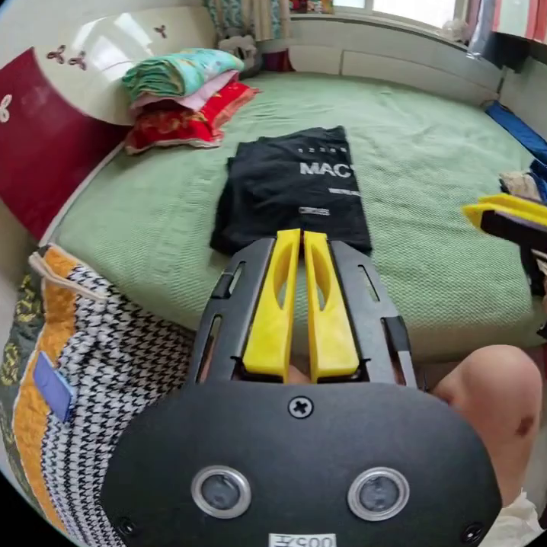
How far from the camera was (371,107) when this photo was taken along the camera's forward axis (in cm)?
75.3

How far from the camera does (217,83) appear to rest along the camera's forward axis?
0.695 m

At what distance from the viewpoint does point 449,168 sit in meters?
0.480

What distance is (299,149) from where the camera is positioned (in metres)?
0.489

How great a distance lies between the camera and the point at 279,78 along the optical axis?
107.5cm

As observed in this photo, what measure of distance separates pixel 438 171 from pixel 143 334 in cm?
95.8

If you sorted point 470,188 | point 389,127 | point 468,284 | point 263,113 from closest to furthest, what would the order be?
point 468,284 < point 470,188 < point 389,127 < point 263,113

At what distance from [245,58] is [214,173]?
3.919ft

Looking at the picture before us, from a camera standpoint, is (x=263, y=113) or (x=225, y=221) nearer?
(x=225, y=221)

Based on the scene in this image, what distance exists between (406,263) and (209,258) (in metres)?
0.403

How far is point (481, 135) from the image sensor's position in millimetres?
598

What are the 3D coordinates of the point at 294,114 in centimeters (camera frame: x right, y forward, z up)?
(6.8, 72.9, 65.3)

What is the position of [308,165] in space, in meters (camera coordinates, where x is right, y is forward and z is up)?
(0.080, 0.470, 0.260)

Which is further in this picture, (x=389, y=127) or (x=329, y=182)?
(x=389, y=127)

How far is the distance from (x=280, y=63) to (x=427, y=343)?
6.195ft

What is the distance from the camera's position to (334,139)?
483 mm

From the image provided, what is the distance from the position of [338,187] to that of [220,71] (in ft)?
2.733

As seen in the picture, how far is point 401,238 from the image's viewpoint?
0.401 m

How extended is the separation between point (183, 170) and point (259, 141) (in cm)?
25.3

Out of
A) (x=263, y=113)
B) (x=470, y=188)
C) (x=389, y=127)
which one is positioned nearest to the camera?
(x=470, y=188)

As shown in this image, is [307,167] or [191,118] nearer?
[307,167]

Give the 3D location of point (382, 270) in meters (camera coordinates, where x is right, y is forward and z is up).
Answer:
(0.209, 0.379, 0.003)

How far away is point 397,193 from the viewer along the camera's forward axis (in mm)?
455
